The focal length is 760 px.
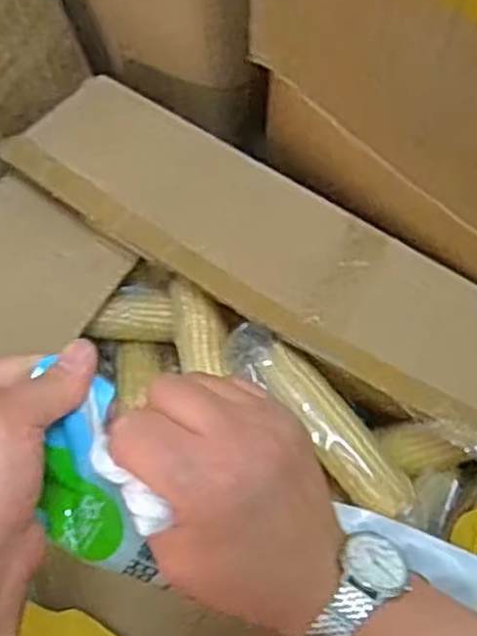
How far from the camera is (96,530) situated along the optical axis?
1.115ft

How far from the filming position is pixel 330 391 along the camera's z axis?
68.6cm

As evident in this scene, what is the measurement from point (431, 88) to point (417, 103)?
20 millimetres

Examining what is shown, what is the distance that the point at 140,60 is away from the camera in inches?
37.29

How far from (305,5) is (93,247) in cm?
28.6

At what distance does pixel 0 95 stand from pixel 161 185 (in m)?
0.163

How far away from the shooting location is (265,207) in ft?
2.521

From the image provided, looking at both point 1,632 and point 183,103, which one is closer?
point 1,632

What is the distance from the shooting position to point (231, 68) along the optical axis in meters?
0.816

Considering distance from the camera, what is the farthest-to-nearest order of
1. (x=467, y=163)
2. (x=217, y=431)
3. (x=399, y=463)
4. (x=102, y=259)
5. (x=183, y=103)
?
1. (x=183, y=103)
2. (x=102, y=259)
3. (x=399, y=463)
4. (x=467, y=163)
5. (x=217, y=431)

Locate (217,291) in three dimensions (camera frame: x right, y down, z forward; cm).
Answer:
(-1.7, -1.9, 69.9)

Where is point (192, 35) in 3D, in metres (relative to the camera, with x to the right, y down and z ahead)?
(-0.046, -0.291, 0.899)

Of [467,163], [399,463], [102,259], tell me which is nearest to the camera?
[467,163]

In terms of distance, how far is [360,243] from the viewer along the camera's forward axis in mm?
735

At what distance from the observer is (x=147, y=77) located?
0.906 metres

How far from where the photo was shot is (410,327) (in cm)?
71.4

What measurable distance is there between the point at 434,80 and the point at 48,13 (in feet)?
1.291

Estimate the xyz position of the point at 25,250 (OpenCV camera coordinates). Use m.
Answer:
(-0.202, -0.058, 0.770)

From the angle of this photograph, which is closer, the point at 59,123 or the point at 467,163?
the point at 467,163

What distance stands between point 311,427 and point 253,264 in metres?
0.175

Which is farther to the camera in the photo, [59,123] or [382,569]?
[59,123]

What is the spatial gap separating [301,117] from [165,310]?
0.221 meters

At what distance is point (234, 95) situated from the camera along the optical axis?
901 millimetres
